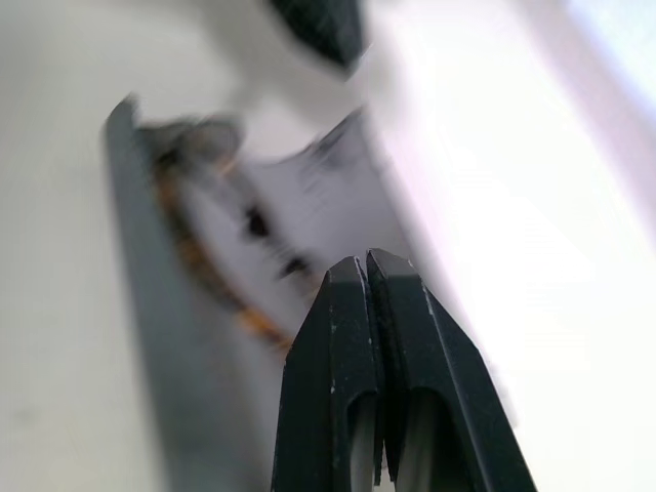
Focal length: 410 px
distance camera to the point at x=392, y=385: 6.3 cm.
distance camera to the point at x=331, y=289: 7.4 cm.
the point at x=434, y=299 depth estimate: 7.1 cm.
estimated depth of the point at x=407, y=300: 7.0 cm.
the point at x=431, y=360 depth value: 6.1 cm.
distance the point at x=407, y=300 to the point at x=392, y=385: 1.5 cm.
